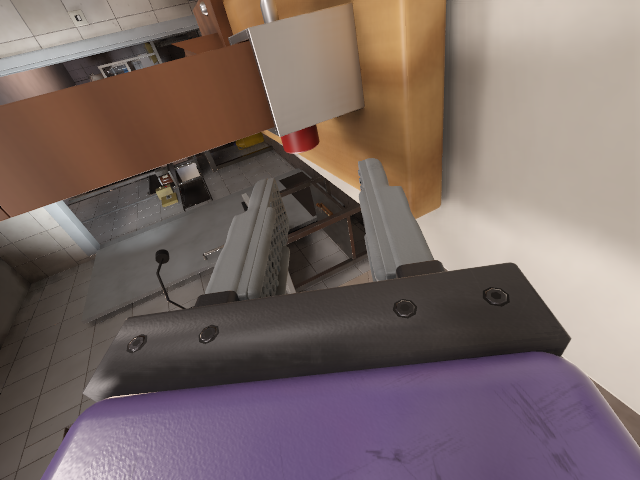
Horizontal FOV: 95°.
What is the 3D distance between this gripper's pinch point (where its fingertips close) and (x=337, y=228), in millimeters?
1862

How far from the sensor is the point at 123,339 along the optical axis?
7.0 centimetres

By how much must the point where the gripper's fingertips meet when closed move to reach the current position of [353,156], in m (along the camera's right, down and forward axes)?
(0.023, -0.036, 0.060)

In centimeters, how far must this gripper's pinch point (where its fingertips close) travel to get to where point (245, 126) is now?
5.3

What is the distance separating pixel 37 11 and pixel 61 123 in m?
2.75

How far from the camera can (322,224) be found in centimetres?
170.5

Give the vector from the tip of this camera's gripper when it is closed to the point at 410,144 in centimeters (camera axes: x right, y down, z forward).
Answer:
(4.7, -2.6, 0.3)

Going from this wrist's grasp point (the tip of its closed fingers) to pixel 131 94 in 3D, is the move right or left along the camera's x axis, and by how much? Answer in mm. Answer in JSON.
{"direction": "left", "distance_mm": 82}

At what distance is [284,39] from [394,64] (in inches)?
2.09

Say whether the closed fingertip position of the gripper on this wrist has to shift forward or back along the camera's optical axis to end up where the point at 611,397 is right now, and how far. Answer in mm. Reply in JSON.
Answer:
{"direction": "forward", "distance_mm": 885}

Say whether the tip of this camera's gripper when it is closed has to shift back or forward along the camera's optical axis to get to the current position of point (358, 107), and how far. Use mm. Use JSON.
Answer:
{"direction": "forward", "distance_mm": 20}

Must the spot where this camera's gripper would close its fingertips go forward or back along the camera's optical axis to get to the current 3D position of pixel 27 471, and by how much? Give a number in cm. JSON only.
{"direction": "forward", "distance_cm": 123.6}

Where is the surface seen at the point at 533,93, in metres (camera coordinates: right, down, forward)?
(0.085, -0.058, 0.118)

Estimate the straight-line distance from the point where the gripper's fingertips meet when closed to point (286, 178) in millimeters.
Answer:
3013

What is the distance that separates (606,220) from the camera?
4.47 inches

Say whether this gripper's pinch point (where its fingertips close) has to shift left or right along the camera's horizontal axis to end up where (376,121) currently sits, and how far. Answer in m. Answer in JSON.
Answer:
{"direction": "right", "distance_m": 0.032}

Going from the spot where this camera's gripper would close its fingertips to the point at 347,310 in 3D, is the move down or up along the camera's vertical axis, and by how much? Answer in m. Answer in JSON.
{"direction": "down", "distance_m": 0.039}

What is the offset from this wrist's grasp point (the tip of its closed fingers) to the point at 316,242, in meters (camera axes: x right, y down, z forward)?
(-0.028, 0.043, 2.156)

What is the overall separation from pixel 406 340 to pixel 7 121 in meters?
0.16

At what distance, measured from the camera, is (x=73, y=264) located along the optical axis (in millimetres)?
2667
